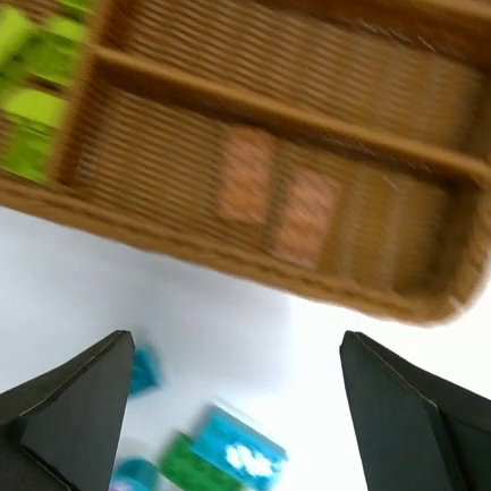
Q1. If one arm comes in from the left edge of the photo and another from the right, which arm is farther from the wicker tray at (378, 115), left or right?
[A] left
[B] right
A1. [A]

Q2. To grab the wicker tray at (378, 115), should the gripper move toward the left or right side of the image?
[A] right
[B] left
A2. [A]

